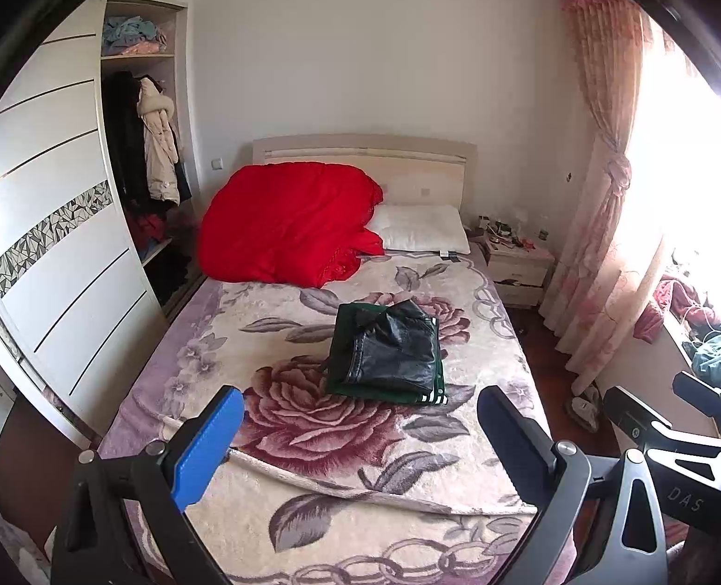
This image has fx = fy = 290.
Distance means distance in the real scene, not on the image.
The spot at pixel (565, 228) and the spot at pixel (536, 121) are 69.4 cm apart.
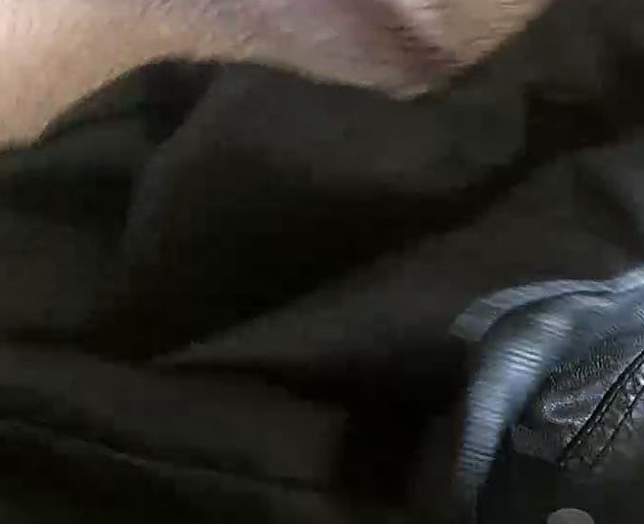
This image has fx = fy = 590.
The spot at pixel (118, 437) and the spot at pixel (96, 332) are 1.7 cm apart.
